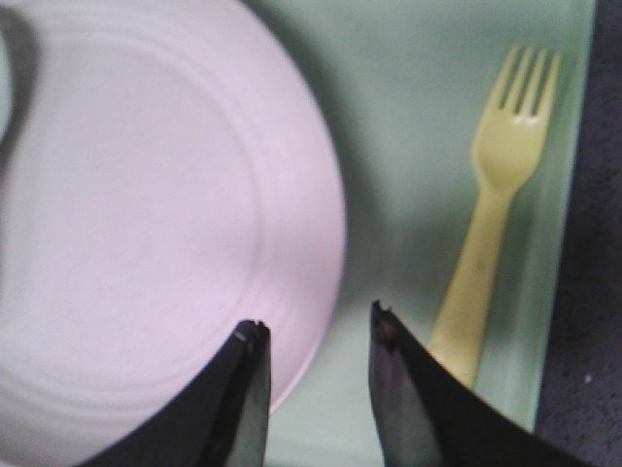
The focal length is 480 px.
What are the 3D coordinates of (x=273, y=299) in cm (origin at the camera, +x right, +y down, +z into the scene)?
(-1.5, 3.4, 21.4)

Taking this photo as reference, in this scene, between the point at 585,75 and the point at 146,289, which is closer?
the point at 585,75

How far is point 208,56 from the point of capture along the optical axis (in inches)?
8.27

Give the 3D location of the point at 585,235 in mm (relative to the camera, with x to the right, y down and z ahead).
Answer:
(117, 6, 203)

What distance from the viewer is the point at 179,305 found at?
0.219 m

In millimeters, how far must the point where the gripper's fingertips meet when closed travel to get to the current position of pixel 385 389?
24

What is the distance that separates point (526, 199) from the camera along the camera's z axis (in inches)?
7.97

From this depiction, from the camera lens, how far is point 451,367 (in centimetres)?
20.3

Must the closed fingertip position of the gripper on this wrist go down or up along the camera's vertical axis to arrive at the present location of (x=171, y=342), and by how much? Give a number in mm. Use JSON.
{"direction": "down", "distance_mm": 23}

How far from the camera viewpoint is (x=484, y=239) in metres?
0.200

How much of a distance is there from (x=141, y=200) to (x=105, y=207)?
17mm

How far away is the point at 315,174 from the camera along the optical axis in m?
0.200

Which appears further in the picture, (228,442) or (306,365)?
(306,365)

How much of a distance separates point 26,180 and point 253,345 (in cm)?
18.0

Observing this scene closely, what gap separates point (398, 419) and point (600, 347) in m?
0.161

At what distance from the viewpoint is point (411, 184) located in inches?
8.15

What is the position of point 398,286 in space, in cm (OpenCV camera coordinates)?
(4.0, 2.8, 21.0)

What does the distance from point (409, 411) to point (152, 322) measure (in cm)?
16.9

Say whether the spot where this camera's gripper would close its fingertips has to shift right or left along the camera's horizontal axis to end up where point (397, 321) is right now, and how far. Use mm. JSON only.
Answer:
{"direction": "right", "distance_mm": 17}

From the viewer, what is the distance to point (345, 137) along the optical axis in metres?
0.208

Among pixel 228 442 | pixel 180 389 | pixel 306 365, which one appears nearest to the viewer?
pixel 228 442

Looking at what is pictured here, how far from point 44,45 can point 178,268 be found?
117mm

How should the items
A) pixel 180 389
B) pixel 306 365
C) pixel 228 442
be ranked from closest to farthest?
1. pixel 228 442
2. pixel 306 365
3. pixel 180 389

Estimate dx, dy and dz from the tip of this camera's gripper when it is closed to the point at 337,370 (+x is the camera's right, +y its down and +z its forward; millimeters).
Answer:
(10, 34, 99)

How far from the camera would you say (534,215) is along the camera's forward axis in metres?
0.202

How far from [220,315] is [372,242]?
0.076 metres
